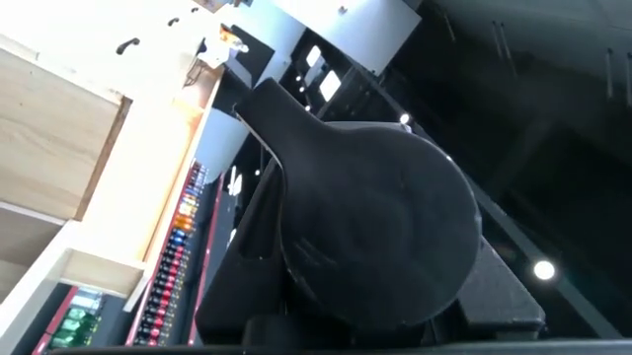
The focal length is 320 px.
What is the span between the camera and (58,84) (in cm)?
51.3

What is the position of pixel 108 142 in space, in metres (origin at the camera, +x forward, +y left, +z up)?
(0.567, 0.366, 0.060)

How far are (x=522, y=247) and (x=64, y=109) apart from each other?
2866mm

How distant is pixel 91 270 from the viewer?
28.23 inches

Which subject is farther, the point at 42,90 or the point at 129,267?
the point at 129,267

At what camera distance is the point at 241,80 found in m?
2.003

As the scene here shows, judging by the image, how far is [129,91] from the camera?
1.773ft

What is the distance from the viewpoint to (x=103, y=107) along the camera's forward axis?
1.784 feet

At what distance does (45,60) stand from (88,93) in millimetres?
69

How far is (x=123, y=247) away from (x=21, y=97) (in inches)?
15.24

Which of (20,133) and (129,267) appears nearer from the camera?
(20,133)

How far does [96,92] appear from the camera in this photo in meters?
0.530

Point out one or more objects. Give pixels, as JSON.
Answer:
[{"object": "black bottle", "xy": [375, 227]}]

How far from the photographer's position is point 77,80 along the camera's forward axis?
51.6cm

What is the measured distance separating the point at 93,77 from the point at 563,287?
9.036ft

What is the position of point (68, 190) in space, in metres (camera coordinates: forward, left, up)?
(0.601, 0.464, -0.027)

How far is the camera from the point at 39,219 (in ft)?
1.996
